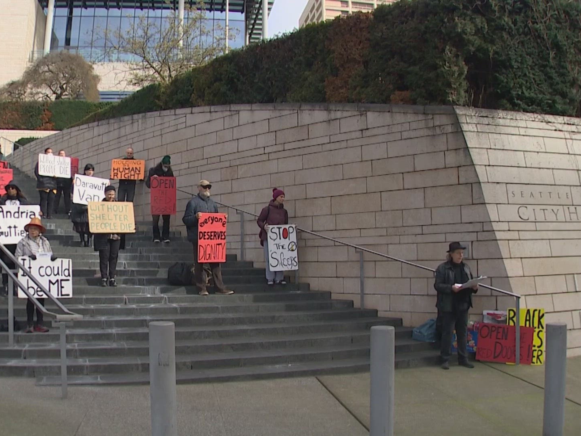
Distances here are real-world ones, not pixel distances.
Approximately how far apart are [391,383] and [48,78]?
27.6m

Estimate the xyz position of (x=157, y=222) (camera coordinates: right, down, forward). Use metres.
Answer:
(-2.65, 0.09, 11.26)

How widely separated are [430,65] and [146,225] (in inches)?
279

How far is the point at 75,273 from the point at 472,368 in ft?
20.2

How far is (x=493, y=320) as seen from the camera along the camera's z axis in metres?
7.84

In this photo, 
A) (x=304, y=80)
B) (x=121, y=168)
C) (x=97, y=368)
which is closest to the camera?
(x=97, y=368)

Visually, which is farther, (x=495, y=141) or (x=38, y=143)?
(x=38, y=143)

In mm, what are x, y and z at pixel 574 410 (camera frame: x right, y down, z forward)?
(2906, 1966, 5849)

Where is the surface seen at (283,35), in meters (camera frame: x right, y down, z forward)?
(-0.16, -3.78, 11.74)

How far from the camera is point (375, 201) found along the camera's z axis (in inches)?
366

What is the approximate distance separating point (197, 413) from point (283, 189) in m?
5.81

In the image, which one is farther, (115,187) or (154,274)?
(115,187)

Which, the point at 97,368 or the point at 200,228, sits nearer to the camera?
the point at 97,368

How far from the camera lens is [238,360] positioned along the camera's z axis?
22.8 ft

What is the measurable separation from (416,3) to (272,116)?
10.8 feet

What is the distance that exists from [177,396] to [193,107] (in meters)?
8.22

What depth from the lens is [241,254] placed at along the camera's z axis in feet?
36.4

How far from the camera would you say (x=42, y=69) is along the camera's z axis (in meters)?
27.7

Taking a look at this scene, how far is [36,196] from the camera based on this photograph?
592 inches

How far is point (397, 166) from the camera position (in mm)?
9050

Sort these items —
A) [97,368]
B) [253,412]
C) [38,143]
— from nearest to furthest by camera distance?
[253,412] < [97,368] < [38,143]

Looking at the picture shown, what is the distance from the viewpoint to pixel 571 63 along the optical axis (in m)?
9.60

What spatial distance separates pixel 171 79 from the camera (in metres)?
15.6
